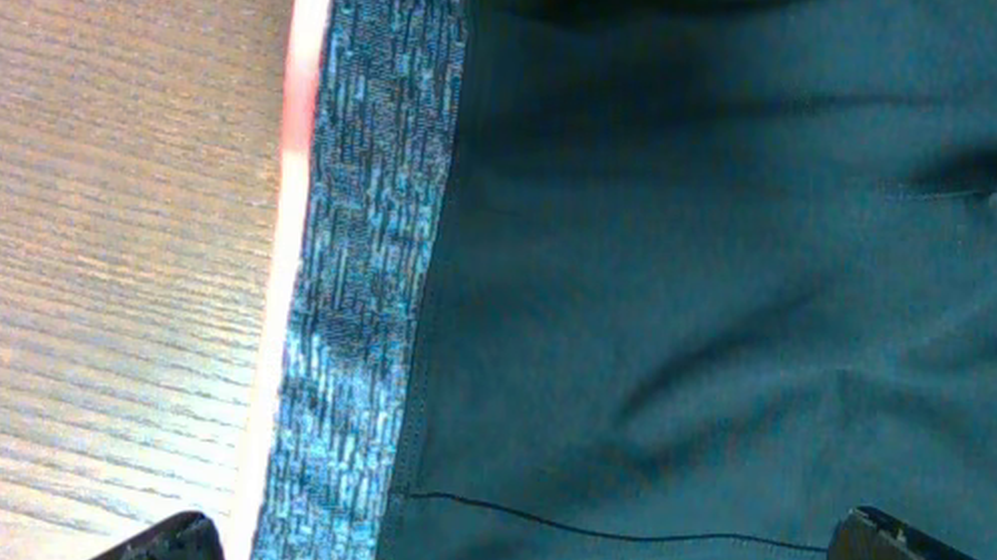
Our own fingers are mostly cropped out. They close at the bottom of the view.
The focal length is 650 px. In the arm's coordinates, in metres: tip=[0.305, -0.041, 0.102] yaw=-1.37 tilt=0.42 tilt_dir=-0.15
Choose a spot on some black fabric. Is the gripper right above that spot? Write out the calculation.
Black fabric: pixel (793, 310)
Where the gripper would land: (471, 402)
Error right in the picture ≈ 0.107 m
Error up in the picture ≈ 0.028 m
Picture right, in the arm's axes = (cos(yaw), sin(yaw)) = (cos(-1.37), sin(-1.37)) = (0.199, -0.980)
Picture up, in the arm's axes = (-sin(yaw), cos(yaw)) = (0.980, 0.199)
Move = error right × picture right + error up × picture up = 0.107 × (0.199, -0.980) + 0.028 × (0.980, 0.199) = (0.049, -0.099) m
New position = tip + move = (0.305, -0.041) + (0.049, -0.099) = (0.354, -0.140) m
Distance to move = √(0.049² + (-0.099)²) = 0.110 m
Lined up (within 0.02 m)? 0.110 ≥ 0.02, so no
